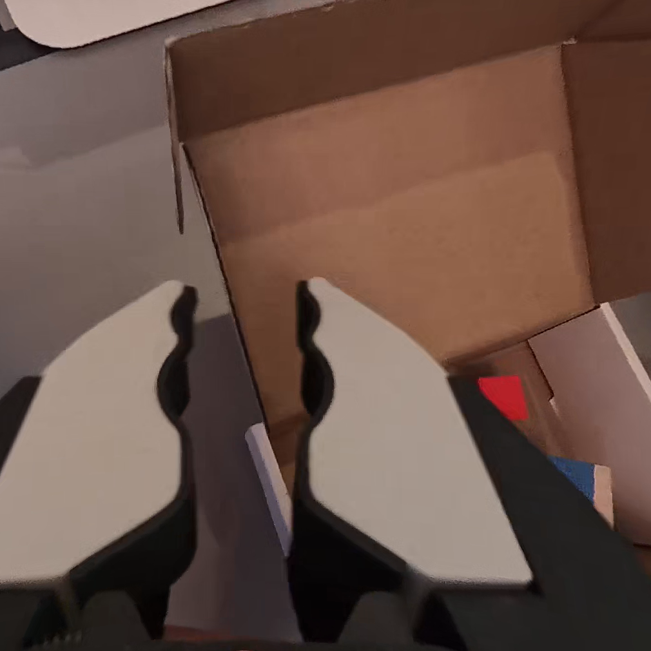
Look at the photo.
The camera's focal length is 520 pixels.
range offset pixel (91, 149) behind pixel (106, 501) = 19 cm.
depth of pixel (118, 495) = 7 cm.
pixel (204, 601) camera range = 22 cm.
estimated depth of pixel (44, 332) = 23 cm.
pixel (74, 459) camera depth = 7 cm.
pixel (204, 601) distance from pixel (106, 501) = 18 cm.
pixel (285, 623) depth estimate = 22 cm.
